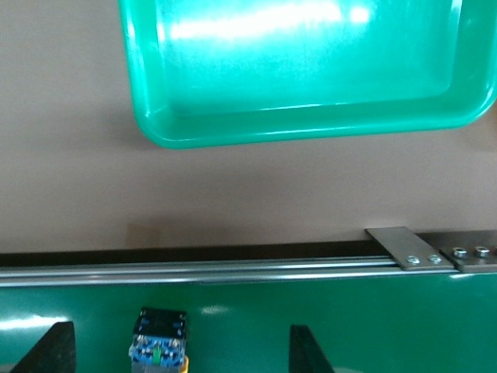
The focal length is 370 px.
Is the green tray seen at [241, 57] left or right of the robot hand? right
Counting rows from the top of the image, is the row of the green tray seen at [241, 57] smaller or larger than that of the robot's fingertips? smaller
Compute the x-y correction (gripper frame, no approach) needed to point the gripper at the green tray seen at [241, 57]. right: 3.5 centimetres / up: 15.1 centimetres
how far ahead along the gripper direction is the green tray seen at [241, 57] about 12.1 centimetres
